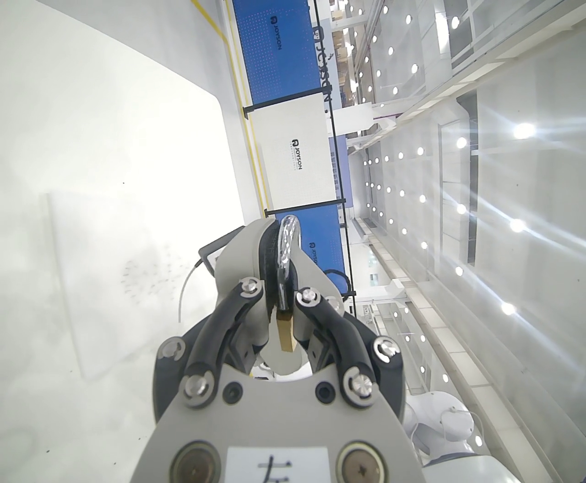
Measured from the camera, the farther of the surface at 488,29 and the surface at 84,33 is the surface at 488,29.
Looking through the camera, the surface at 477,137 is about 17 feet away.
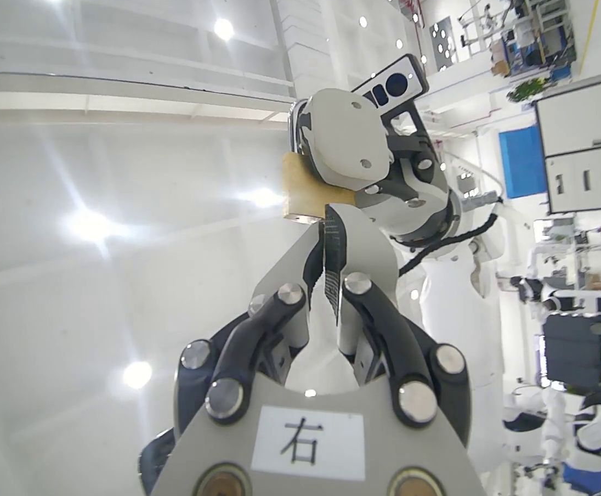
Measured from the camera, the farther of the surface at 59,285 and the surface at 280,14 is the surface at 280,14.
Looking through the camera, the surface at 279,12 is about 15 feet away.
